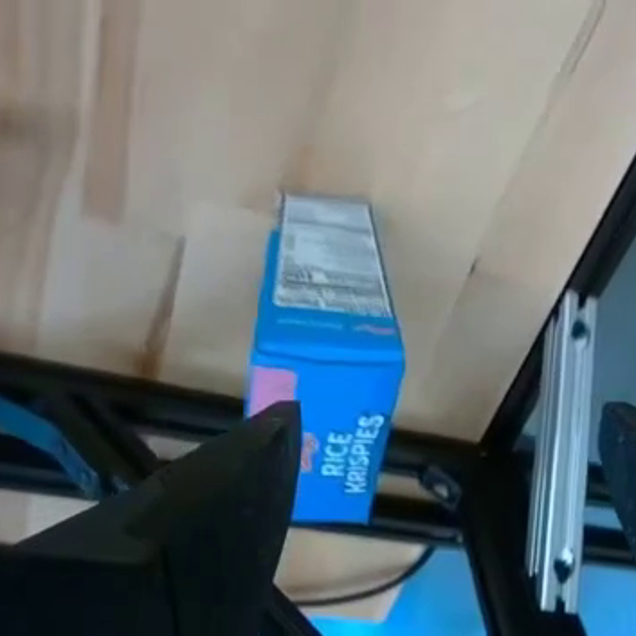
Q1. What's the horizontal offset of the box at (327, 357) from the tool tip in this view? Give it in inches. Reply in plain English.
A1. Lining my fingers up with the box at (327, 357) takes a sideways move of 1.3 in left.

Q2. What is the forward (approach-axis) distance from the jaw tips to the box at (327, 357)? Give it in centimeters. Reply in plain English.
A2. The fingertips would draw even with the box at (327, 357) after a forward move of 5.9 cm.

